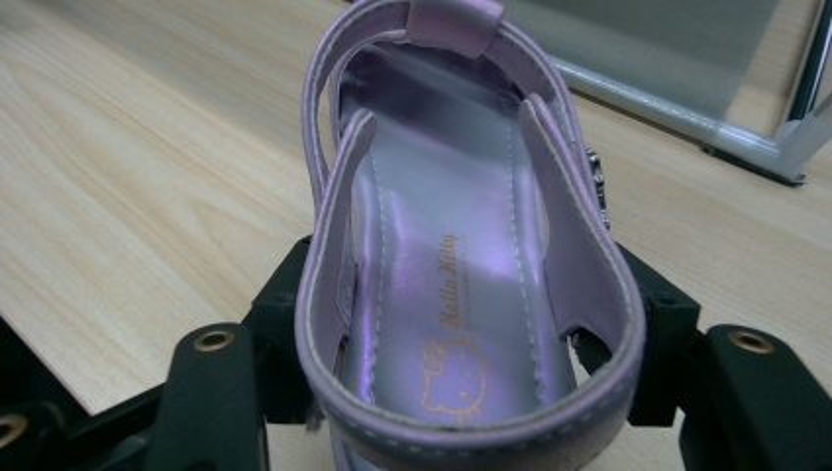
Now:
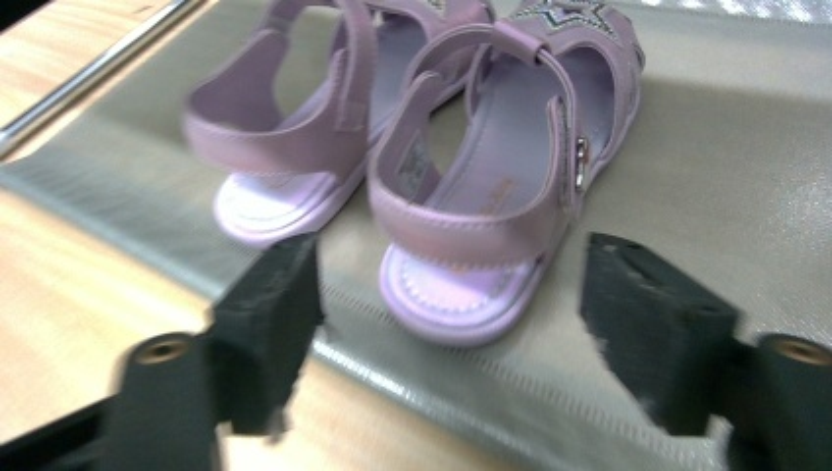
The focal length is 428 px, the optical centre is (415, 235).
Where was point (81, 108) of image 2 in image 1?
out of view
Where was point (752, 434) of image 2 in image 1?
on the gripper
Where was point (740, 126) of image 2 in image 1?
out of view
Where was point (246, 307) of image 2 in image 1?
on the gripper
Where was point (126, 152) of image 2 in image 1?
out of view
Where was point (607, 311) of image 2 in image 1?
on the gripper
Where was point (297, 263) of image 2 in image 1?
on the gripper
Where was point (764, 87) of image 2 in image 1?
out of view
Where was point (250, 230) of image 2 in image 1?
out of view
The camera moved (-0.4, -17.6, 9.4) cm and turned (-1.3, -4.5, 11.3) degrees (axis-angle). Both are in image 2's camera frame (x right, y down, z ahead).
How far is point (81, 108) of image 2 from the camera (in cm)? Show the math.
In image 1: out of view, so can't triangulate
Estimated depth ≈ 27.0 cm
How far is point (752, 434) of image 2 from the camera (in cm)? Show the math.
In image 1: it moves with the camera, so can't triangulate
Estimated depth ≈ 5.9 cm
